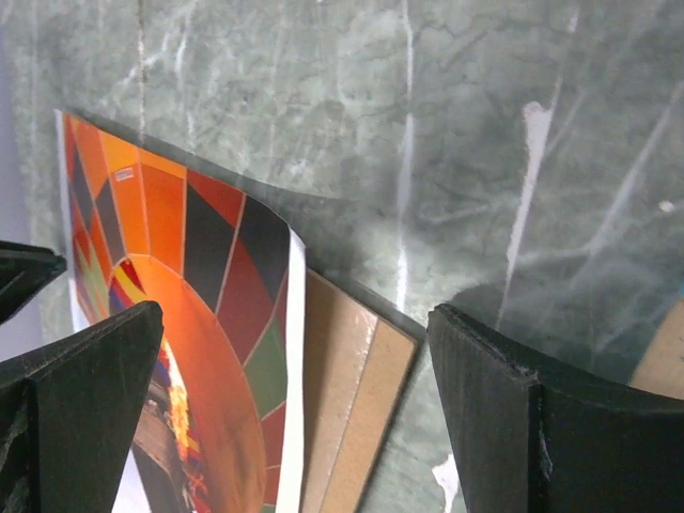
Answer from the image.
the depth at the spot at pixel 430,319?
approximately 150 millimeters
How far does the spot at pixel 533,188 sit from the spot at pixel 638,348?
approximately 48 millimeters
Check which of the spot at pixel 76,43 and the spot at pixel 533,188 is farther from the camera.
the spot at pixel 76,43
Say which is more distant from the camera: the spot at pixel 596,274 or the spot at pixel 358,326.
the spot at pixel 358,326
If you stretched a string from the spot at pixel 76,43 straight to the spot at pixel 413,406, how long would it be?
approximately 322 millimeters
